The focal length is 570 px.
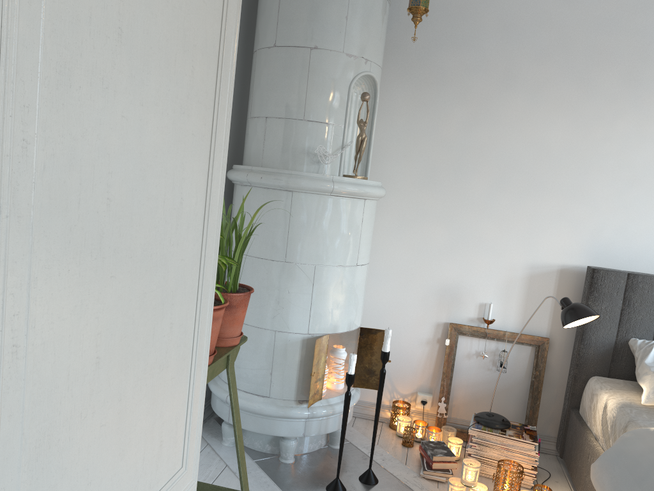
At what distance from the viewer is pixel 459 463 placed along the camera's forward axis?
284 centimetres

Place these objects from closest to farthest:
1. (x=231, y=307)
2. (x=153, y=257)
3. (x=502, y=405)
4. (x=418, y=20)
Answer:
1. (x=153, y=257)
2. (x=231, y=307)
3. (x=418, y=20)
4. (x=502, y=405)

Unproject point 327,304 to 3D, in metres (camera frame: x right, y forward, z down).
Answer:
(0.00, 2.56, 0.22)

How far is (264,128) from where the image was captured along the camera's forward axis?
8.35ft

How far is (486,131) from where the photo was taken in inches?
119

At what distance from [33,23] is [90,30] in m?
0.08

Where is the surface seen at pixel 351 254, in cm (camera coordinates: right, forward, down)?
(11, 260, -1)

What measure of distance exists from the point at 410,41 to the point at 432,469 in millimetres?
2190

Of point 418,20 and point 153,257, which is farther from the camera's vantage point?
point 418,20

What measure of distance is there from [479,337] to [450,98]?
4.28ft

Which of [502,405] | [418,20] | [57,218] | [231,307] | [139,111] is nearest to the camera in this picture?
[57,218]

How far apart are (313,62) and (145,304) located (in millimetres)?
1952

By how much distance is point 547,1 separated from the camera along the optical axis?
2891 mm

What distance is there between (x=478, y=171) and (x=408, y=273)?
674 mm

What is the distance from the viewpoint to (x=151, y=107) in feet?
2.17

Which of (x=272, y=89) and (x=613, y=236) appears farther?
(x=613, y=236)

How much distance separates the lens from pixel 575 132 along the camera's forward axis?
293cm

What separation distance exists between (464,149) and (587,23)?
85 cm

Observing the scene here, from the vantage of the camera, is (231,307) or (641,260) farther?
(641,260)

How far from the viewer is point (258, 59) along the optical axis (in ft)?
8.46

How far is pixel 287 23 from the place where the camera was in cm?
245

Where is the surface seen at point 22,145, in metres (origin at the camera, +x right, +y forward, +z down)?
(-0.25, 0.46, -0.09)

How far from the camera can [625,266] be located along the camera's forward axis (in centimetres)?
295
